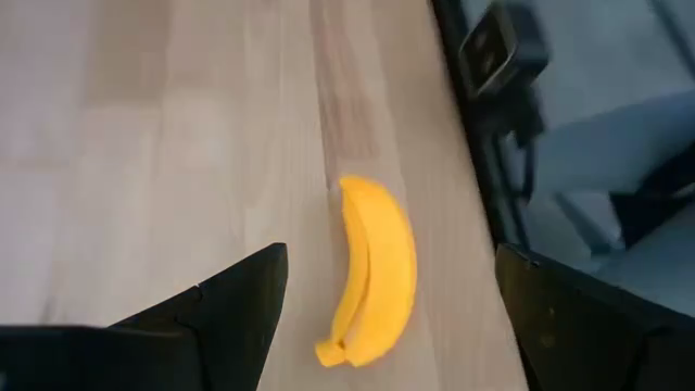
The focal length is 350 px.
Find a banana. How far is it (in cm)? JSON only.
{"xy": [373, 313], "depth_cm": 14.2}
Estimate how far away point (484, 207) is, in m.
0.216
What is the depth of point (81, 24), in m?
0.219
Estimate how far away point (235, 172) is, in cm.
20.0
